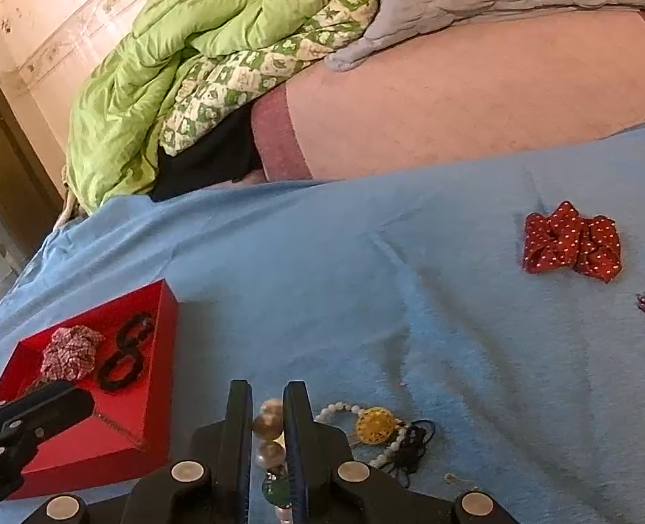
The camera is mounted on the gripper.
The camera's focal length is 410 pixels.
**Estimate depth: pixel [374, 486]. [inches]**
2.7 in

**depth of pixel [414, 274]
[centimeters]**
36.1 cm

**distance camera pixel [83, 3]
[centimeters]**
81.5 cm

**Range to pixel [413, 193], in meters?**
0.497 m

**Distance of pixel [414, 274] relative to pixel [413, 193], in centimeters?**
17.0 cm

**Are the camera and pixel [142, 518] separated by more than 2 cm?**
yes

